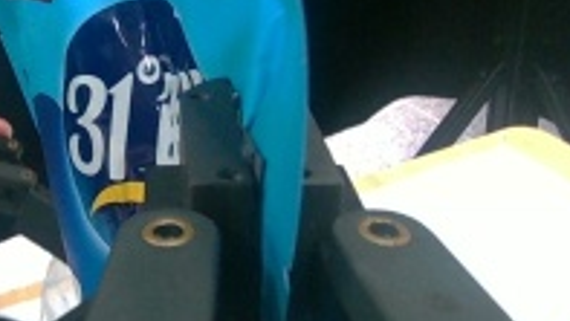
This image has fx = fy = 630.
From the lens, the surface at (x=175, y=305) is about 6.1 cm away.
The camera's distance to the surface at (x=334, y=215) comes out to 8.0 cm.
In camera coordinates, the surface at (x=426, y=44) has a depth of 150.1 cm.
